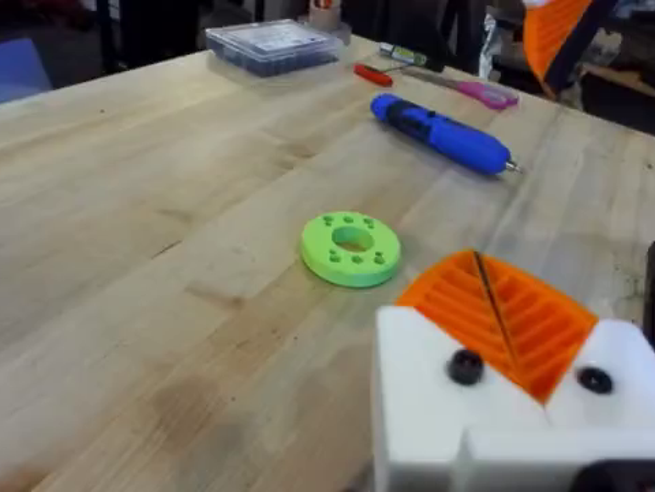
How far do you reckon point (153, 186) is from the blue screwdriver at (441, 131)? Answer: 34.9 cm
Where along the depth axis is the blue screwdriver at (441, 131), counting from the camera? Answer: 62.2 cm
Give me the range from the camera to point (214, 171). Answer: 53.3 cm
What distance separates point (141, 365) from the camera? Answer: 33.1 cm
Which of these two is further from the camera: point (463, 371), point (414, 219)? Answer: point (414, 219)
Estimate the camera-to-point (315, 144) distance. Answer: 61.7 cm
